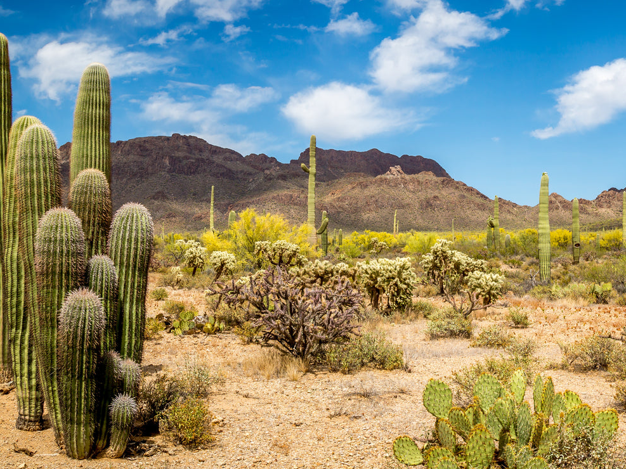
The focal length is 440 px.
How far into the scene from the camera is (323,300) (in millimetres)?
11046

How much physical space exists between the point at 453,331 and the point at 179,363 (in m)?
5.60

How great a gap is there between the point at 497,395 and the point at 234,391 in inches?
138

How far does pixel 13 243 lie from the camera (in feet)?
17.0

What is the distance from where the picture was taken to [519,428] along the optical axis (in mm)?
3760

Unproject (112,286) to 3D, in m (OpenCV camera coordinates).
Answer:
(-1.99, 0.51, 4.40)

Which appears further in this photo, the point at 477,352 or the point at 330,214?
the point at 330,214

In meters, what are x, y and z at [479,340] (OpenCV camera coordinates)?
(3.29, 2.09, 8.79)

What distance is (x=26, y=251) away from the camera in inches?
177

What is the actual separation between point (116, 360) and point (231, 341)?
4830mm

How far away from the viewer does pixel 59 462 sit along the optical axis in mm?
4001

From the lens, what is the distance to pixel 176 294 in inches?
583

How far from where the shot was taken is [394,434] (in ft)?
15.3

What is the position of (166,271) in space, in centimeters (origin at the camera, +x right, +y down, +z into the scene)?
(-666, 169, 2022)

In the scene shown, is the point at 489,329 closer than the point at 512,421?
No

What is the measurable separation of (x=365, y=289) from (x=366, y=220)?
2410 inches

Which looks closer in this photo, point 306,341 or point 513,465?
point 513,465

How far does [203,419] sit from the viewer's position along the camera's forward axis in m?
4.61

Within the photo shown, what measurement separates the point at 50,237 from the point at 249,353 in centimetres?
469

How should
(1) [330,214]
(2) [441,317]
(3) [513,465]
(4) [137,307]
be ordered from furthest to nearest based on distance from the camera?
(1) [330,214] > (2) [441,317] > (4) [137,307] > (3) [513,465]

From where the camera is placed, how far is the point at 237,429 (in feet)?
16.0

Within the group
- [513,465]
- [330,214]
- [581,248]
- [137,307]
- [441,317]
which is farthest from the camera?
[330,214]

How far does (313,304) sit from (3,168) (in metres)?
4.88
